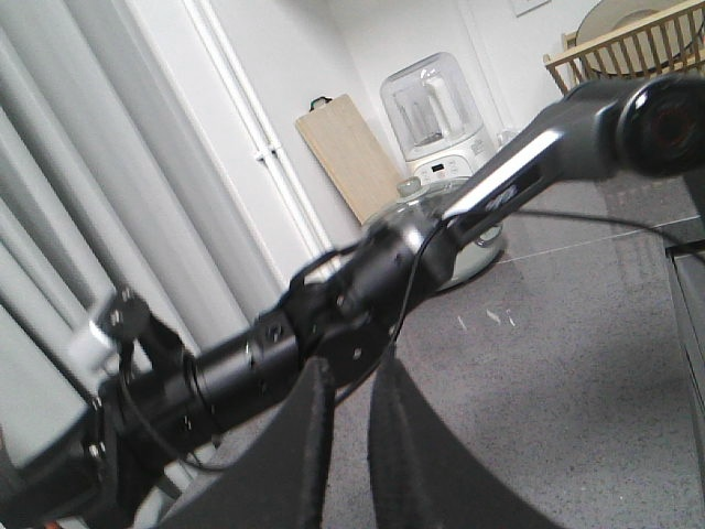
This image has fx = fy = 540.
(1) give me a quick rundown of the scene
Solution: Tilted view of a grey speckled counter with black robot arm or gripper parts and a cable crossing the frame. At the back there's a wooden board leaning on the wall, a lidded pot-like item and a white appliance with a clear jar. A light curtain hangs on the left and a wooden rack is at the upper right.
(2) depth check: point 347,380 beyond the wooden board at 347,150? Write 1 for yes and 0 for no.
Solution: 0
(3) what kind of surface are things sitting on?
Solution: A grey speckled countertop, which looks like a kitchen counter.
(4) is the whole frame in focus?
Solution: No, the dark arm parts nearest the camera are blurry while the counter and the items at the back are fairly sharp.
